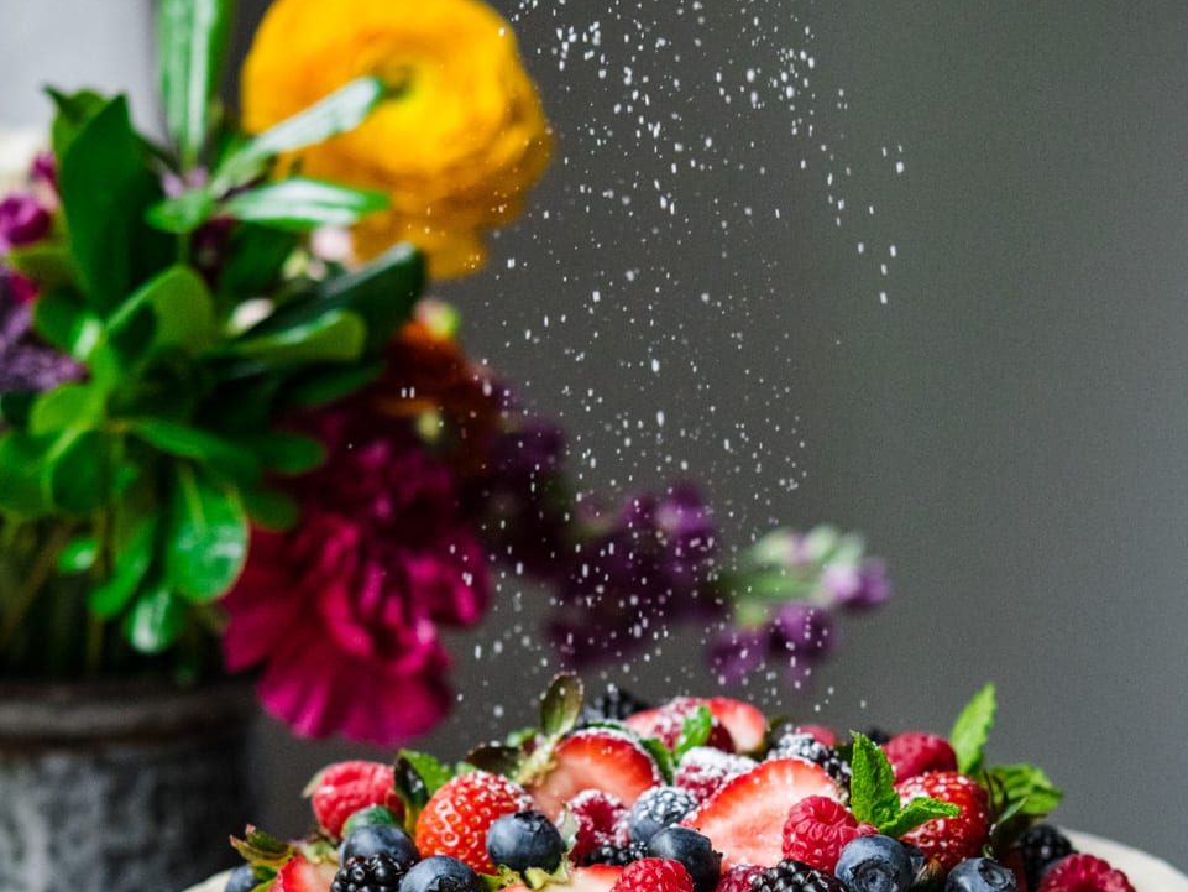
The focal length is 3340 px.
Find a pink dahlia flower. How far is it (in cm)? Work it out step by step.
Location: (361, 589)
Endpoints: (320, 736), (392, 424)
Span in the image = sqrt((392 - 320)^2 + (736 - 424)^2) = 320 px
Actual span ≈ 8.6 cm
Depth = focal length * actual span / span in the image = 3340 * 8.6 / 320 = 89.8 cm
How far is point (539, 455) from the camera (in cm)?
93.3
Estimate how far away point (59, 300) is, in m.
0.875
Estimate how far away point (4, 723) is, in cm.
89.7
